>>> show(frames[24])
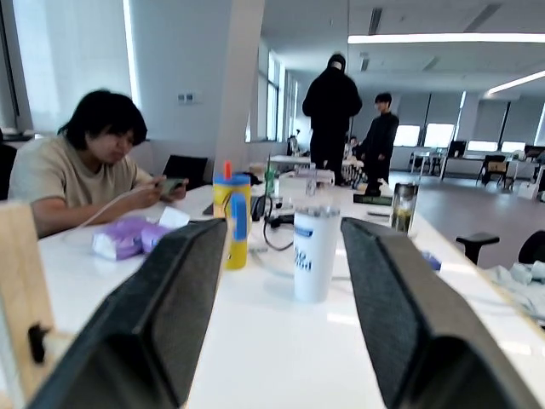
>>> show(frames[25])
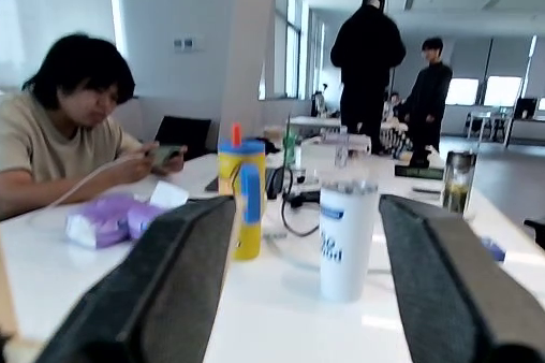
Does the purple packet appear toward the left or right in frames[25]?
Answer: left
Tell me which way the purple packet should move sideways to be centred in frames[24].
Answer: right
